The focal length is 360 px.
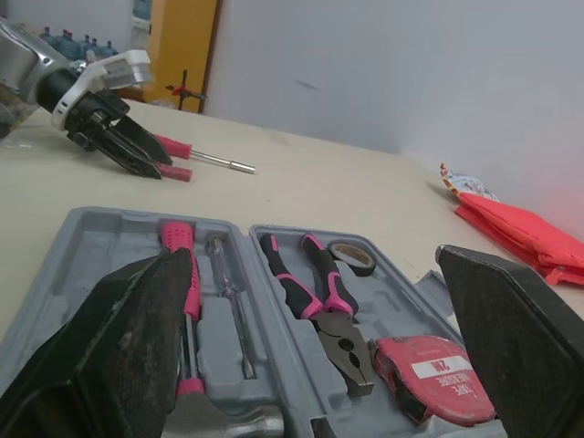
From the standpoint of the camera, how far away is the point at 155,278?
0.244ft

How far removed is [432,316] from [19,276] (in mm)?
259

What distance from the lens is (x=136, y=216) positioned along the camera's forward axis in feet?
0.85

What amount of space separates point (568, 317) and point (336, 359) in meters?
0.14

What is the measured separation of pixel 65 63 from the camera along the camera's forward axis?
14.16 inches

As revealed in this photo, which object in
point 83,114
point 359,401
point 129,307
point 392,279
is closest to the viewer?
point 129,307

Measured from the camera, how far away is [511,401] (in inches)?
2.66

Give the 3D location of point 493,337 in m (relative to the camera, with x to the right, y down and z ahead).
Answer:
(0.042, 0.024, 0.073)

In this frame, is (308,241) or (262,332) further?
(308,241)

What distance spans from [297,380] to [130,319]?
0.408 ft

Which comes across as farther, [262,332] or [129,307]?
[262,332]

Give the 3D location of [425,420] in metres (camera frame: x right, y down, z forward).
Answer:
(0.066, 0.098, 0.172)

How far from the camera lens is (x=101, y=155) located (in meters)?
0.38

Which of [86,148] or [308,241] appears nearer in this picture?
[308,241]

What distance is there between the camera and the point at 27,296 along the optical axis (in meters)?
0.17

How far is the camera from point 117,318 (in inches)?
2.39

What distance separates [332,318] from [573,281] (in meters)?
0.41

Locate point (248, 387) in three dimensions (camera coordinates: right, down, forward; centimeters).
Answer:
(-1.9, 7.6, 16.1)

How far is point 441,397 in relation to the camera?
17.6 cm

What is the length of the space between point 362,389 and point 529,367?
0.411 feet

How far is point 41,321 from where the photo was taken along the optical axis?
164 millimetres

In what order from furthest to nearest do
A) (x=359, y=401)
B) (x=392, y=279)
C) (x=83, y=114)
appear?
1. (x=83, y=114)
2. (x=392, y=279)
3. (x=359, y=401)

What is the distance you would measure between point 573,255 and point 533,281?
50.4cm
